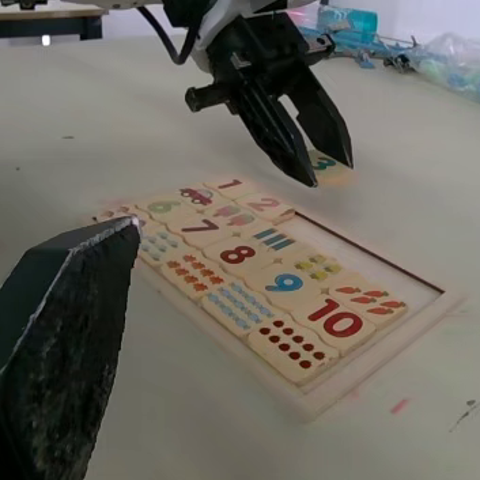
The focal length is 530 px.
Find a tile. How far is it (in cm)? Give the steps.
Position in the image: (291, 347)
Endpoints: (261, 326), (321, 371)
Size in pixels = √((321 − 261)² + (371 − 326)²) = 75 px
True size ≈ 3.6 cm
Distance = focal length × true size / size in pixels = 530 × 3.6 / 75 = 25.4 cm
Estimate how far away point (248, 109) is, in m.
0.347
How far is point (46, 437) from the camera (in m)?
0.064
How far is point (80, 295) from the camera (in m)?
0.075
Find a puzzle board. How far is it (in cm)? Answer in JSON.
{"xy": [294, 298], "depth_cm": 27.3}
